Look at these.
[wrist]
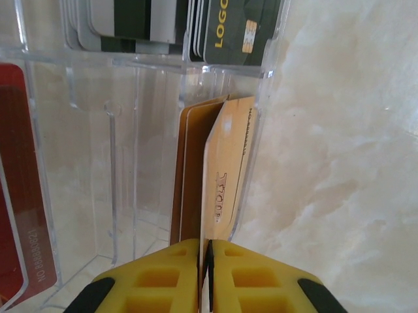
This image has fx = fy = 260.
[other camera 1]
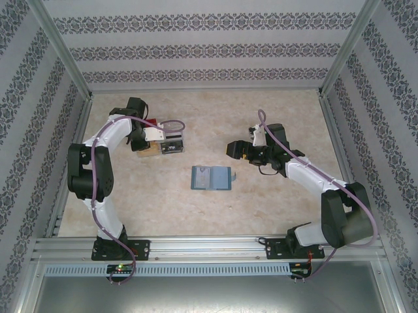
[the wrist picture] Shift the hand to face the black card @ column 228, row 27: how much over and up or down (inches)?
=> right by 0.3 inches, up by 2.9 inches
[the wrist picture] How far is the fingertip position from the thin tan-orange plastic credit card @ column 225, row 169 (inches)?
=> 1.4 inches
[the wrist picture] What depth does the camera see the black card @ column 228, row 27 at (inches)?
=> 3.1 inches
